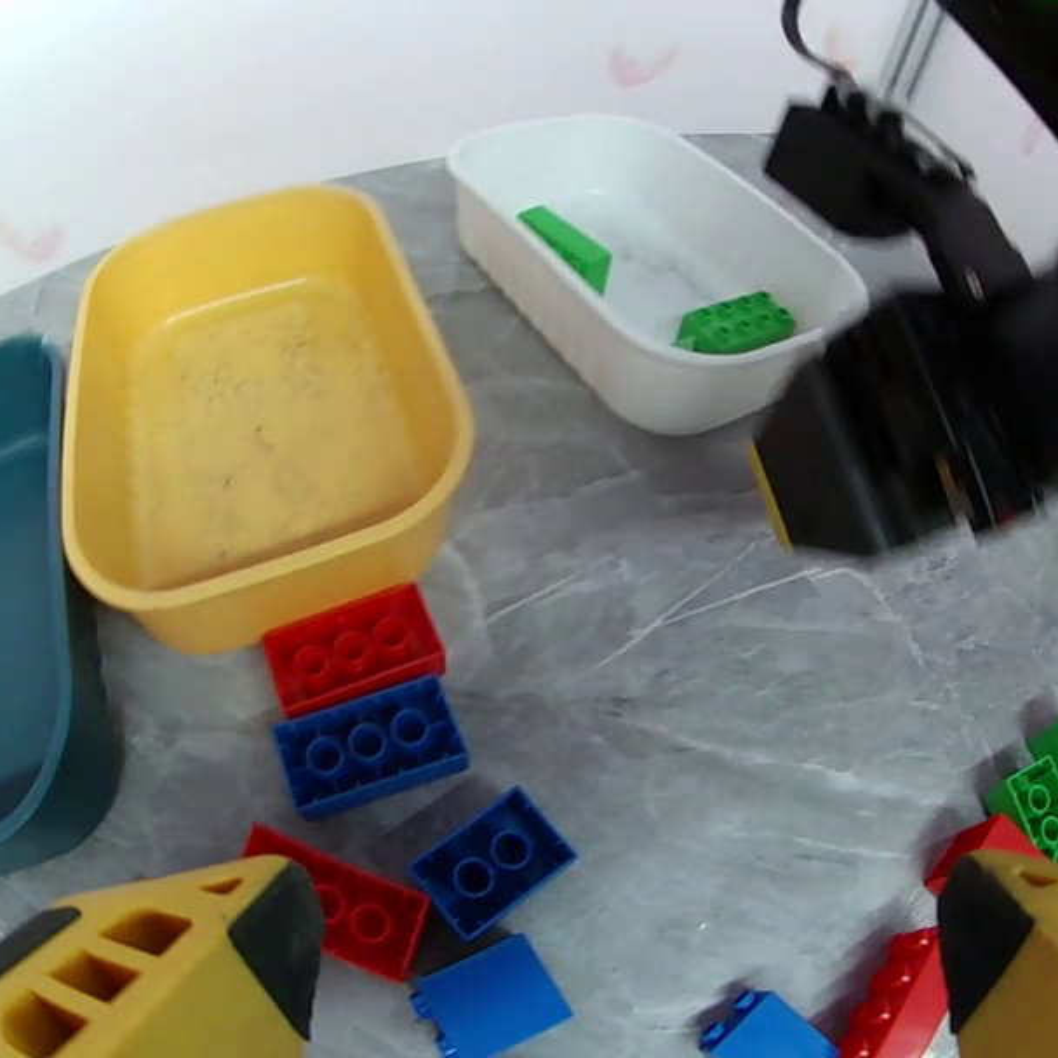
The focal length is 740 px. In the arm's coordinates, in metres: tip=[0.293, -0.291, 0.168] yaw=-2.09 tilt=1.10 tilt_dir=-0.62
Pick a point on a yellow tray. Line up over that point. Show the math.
Yellow tray: pixel (394, 522)
Going straight down, the gripper lands at: (546, 953)
Offset right in the image ~ -0.063 m
Offset up in the image ~ 0.126 m
Image right, in the arm's axes = (cos(yaw), sin(yaw)) = (cos(-2.09), sin(-2.09)) = (-0.496, -0.868)
Image up, in the arm's axes = (-sin(yaw), cos(yaw)) = (0.868, -0.496)
Move = offset right * image right + offset up * image up = -0.063 * (-0.496, -0.868) + 0.126 * (0.868, -0.496) = (0.141, -0.008) m
New position = tip + move = (0.293, -0.291) + (0.141, -0.008) = (0.434, -0.299) m
Distance to move = sqrt(0.141**2 + (-0.008)**2) = 0.141 m
Lined up before moving (within 0.02 m)? 0.141 >= 0.02, so no
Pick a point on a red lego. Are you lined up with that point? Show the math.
Red lego: pixel (355, 649)
Going straight down, the gripper lands at: (546, 953)
Offset right in the image ~ -0.077 m
Offset up in the image ~ 0.102 m
Image right, in the arm's axes = (cos(yaw), sin(yaw)) = (cos(-2.09), sin(-2.09)) = (-0.496, -0.868)
Image up, in the arm's axes = (-sin(yaw), cos(yaw)) = (0.868, -0.496)
Move = offset right * image right + offset up * image up = -0.077 * (-0.496, -0.868) + 0.102 * (0.868, -0.496) = (0.127, 0.016) m
New position = tip + move = (0.293, -0.291) + (0.127, 0.016) = (0.420, -0.275) m
Distance to move = sqrt(0.127**2 + 0.016**2) = 0.128 m
Lined up (within 0.02 m)? 0.128 >= 0.02, so no
